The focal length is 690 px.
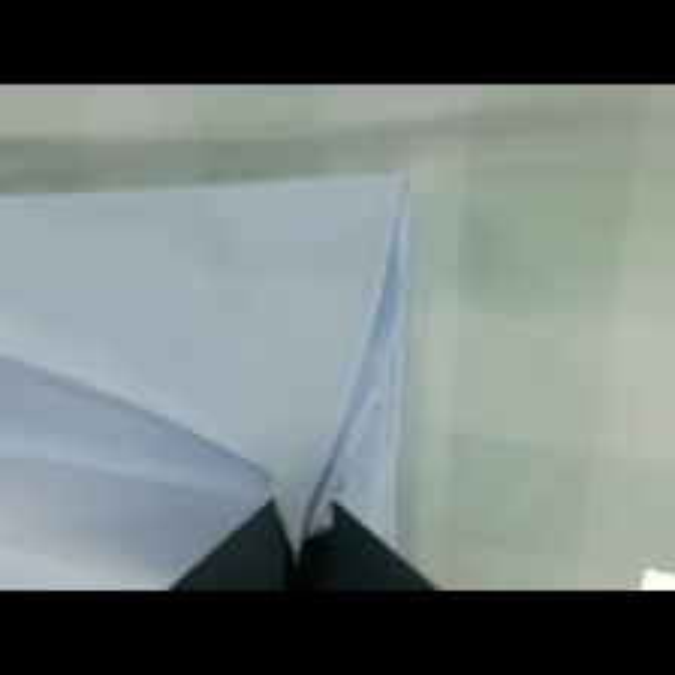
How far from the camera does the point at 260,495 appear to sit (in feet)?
0.814

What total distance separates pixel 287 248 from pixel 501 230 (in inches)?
2.51

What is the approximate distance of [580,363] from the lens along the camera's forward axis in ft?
0.640

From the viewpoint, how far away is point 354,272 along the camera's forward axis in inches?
8.25

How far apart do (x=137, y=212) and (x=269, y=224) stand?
0.047 metres

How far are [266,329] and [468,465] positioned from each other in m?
0.079

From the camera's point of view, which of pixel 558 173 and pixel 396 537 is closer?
pixel 558 173

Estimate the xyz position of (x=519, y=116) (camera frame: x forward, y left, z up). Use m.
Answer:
(0.176, -0.057, 0.066)

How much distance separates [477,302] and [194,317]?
0.092m

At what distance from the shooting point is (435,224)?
195 millimetres

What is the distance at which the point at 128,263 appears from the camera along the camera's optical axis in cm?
23.2

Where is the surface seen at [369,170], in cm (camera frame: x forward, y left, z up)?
(19.6, -2.2, 5.8)

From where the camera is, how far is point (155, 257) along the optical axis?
9.00 inches

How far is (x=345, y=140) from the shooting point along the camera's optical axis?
19.4cm

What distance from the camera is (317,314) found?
0.219 meters

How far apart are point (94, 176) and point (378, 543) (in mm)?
153

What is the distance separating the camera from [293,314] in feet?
0.725

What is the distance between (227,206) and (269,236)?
16 millimetres

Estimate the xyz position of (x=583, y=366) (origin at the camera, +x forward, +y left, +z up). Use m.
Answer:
(0.195, -0.082, 0.003)
